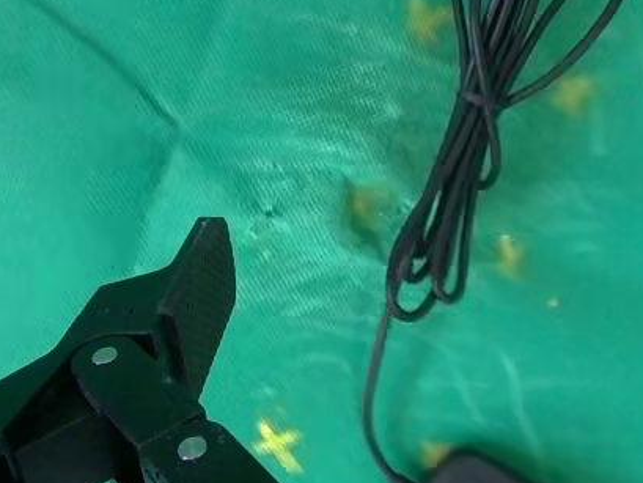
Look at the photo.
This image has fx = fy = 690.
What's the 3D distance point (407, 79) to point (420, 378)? Just about 103 mm.
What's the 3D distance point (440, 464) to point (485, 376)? Just about 37 mm.
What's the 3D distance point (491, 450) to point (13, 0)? Just about 213 mm.
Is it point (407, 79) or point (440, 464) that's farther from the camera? Point (440, 464) is more distant.
